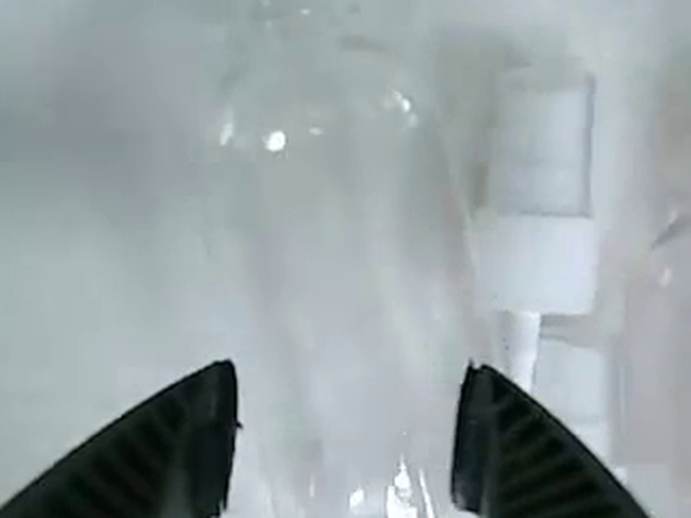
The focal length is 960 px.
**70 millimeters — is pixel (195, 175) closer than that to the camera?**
no

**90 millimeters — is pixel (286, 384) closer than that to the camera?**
no

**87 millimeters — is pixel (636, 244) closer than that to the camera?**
no

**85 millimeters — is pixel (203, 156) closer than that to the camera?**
no

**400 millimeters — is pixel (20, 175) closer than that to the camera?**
yes

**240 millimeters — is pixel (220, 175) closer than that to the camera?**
yes

